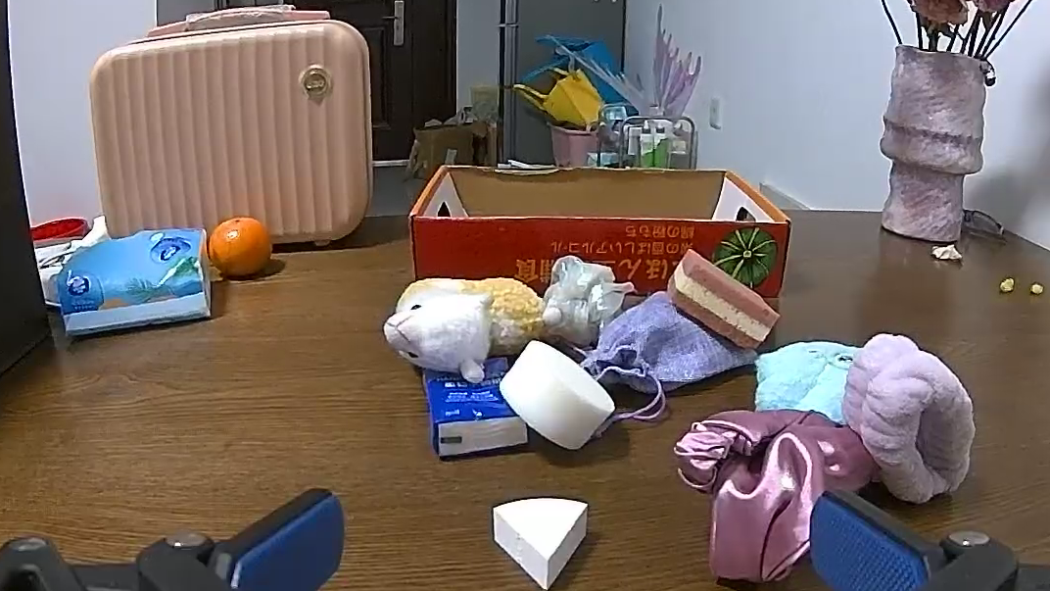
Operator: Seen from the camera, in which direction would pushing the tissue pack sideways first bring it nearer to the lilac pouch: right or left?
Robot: Right
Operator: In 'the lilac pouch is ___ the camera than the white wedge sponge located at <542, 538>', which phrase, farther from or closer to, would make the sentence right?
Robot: Farther from
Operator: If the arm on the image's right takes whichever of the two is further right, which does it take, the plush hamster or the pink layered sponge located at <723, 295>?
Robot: The pink layered sponge
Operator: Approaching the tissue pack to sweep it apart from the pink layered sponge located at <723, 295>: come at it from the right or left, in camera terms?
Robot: Right
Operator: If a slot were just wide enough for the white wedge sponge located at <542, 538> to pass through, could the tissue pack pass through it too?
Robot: No
